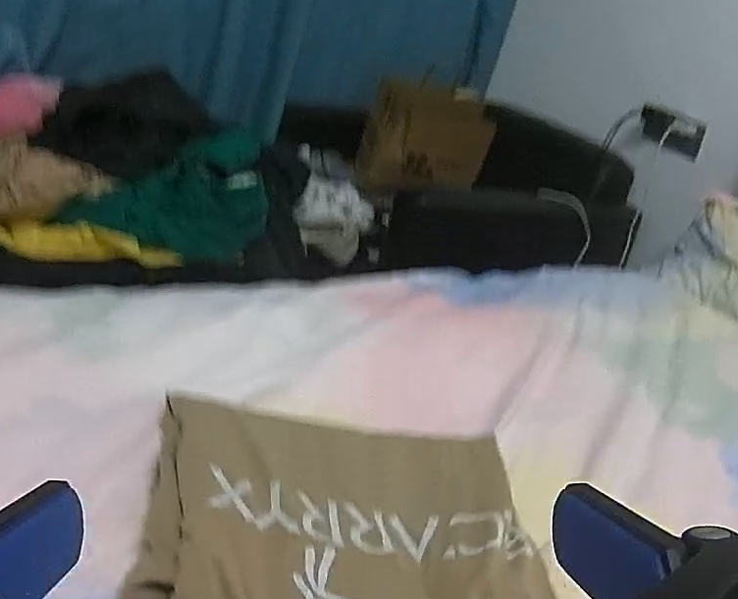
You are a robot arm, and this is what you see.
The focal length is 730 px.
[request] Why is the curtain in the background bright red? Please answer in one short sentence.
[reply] The curtain in the background is blue, not bright red.
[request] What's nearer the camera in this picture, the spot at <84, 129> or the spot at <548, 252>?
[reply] The spot at <84, 129>.
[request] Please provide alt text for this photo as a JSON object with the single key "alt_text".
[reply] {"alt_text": "A brown fabric item with white lettering on a pastel bedspread, with piled clothes and a cardboard box behind it."}
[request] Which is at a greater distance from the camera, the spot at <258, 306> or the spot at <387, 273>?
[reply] The spot at <387, 273> is further.
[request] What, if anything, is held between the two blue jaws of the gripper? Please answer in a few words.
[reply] Nothing; the jaws are open.
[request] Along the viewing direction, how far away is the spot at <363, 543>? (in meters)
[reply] Roughly 0.44 m.
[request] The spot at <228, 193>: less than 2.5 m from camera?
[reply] yes
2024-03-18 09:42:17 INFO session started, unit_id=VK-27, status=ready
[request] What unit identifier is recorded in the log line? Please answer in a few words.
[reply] VK-27
